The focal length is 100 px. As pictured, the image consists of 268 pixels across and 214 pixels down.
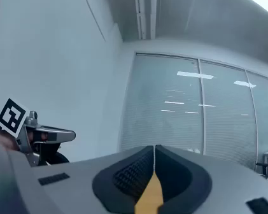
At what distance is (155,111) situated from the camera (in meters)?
1.203

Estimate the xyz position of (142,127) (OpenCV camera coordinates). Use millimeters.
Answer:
(99, 251, 1196)

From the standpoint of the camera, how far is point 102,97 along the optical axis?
3.979ft

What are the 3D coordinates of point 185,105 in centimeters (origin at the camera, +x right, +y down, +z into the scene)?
(66.9, -1.3, 113.8)

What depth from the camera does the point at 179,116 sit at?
112.7 cm

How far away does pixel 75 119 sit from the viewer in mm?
818

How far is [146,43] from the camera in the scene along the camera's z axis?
4.800 feet

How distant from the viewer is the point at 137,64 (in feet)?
4.630

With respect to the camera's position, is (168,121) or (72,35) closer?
(72,35)

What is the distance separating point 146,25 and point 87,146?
1.850 metres

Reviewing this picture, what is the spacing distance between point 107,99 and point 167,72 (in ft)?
3.058

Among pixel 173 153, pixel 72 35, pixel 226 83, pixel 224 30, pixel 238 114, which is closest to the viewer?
pixel 173 153

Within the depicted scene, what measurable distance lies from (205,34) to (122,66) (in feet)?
6.058

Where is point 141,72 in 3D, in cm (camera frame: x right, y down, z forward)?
(10.3, -50.2, 136.4)

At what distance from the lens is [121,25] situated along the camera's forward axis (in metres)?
1.399

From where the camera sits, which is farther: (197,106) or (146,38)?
(146,38)

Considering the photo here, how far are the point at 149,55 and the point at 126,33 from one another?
763 millimetres

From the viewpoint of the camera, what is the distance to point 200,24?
1.317 meters

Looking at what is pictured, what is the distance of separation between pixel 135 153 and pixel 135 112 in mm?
1164

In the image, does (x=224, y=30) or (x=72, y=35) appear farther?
(x=224, y=30)

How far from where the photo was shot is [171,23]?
1483mm

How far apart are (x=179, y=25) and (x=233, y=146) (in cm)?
240.9

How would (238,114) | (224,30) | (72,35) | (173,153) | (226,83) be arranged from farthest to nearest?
1. (224,30)
2. (226,83)
3. (238,114)
4. (72,35)
5. (173,153)
